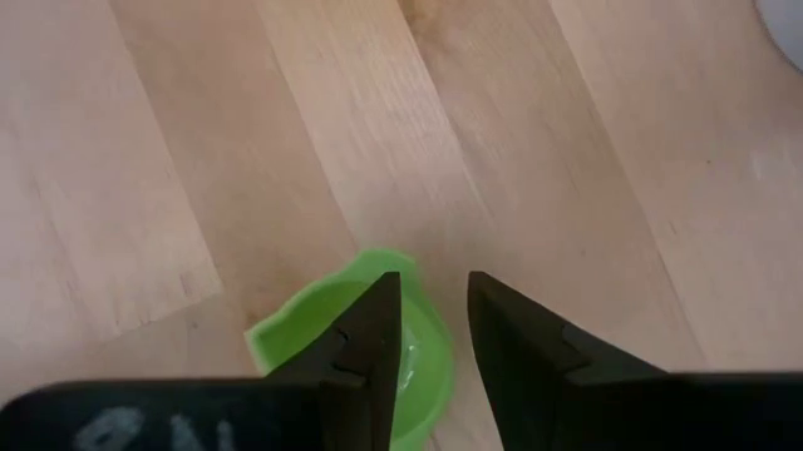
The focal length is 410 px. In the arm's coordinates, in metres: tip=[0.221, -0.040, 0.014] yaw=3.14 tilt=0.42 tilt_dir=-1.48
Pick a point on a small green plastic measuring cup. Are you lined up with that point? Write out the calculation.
Small green plastic measuring cup: pixel (429, 363)
Going straight down, the gripper lands at: (437, 284)
Offset right in the picture ≈ -0.003 m
Offset up in the picture ≈ -0.026 m
Picture right, in the arm's axes = (cos(yaw), sin(yaw)) = (cos(3.14), sin(3.14)) = (-1.000, 0.002)
Picture up, in the arm's axes = (-sin(yaw), cos(yaw)) = (-0.002, -1.000)
Move = offset right × picture right + offset up × picture up = -0.003 × (-1.000, 0.002) + (-0.026) × (-0.002, -1.000) = (0.003, 0.026) m
New position = tip + move = (0.221, -0.040) + (0.003, 0.026) = (0.224, -0.014) m
Distance to move = √(0.003² + 0.026²) = 0.026 m
Lined up (within 0.02 m)? 0.026 ≥ 0.02, so no
